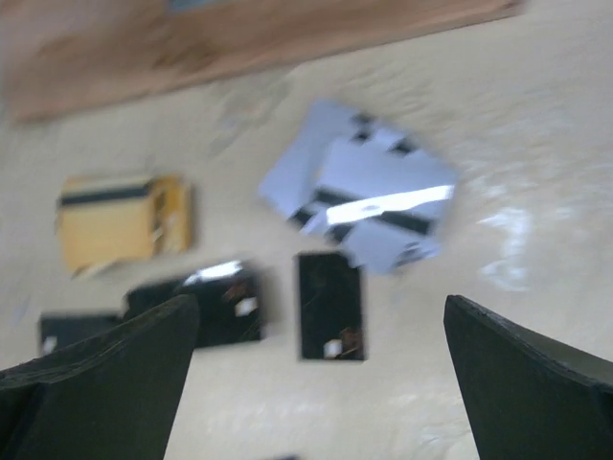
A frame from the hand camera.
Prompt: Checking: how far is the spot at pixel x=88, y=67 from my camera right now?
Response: about 36.3 centimeters

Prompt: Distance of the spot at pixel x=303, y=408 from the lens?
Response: about 32.4 centimeters

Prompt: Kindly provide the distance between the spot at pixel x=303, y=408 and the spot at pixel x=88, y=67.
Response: about 33.6 centimeters

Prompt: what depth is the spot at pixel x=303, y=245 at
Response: about 32.7 centimeters

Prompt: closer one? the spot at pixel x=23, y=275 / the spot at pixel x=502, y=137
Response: the spot at pixel x=502, y=137

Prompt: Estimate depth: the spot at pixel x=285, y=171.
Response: about 30.7 centimeters

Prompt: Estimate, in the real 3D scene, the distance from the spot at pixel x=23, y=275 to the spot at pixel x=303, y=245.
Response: about 26.4 centimeters

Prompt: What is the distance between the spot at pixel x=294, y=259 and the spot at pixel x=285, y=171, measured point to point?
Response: about 7.0 centimeters

